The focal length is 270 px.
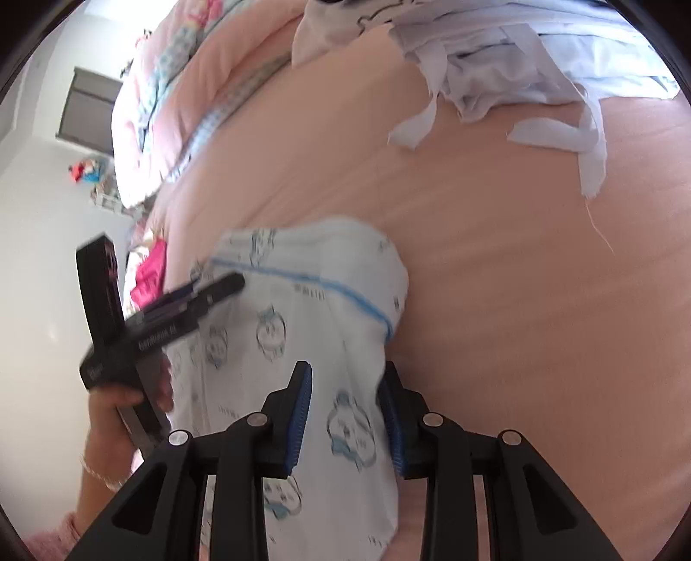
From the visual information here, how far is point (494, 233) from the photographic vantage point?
0.100 meters

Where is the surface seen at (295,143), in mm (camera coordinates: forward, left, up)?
(230, 48, 157)

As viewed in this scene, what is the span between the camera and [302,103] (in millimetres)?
252

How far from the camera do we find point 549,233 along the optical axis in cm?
8.3

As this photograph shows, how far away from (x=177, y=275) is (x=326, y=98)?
1.224 ft

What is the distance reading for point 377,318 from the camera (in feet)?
0.384

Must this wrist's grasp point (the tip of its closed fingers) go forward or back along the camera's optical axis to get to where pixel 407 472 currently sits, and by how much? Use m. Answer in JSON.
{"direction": "back", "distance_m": 0.066}

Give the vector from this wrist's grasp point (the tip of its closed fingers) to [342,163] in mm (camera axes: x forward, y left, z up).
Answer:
(46, 2, 135)

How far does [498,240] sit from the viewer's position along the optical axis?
0.098 meters

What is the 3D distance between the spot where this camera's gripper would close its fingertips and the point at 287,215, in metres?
0.136

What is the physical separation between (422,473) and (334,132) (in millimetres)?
232

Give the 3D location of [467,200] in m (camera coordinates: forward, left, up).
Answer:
(0.110, -0.058, 0.047)

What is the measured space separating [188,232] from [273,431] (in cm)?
45.7

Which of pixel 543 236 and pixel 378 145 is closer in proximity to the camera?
pixel 543 236

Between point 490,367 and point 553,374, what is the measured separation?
2.7 cm

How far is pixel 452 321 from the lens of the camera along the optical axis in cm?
10.6

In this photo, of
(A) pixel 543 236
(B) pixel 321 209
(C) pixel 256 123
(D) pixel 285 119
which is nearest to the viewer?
(A) pixel 543 236

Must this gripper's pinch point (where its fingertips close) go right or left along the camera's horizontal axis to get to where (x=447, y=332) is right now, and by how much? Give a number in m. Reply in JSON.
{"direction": "right", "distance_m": 0.042}

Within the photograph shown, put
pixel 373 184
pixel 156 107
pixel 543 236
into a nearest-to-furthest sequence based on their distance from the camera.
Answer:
pixel 543 236, pixel 373 184, pixel 156 107

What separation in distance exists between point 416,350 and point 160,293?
21.87 inches

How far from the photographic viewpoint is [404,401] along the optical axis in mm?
86

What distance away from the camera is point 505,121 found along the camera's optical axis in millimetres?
99

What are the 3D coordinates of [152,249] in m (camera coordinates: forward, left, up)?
(0.541, 0.485, 0.129)

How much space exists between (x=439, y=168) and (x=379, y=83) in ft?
0.426

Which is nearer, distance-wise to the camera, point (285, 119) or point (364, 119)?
point (364, 119)

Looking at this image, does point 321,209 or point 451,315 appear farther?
point 321,209

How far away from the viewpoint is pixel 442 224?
117mm
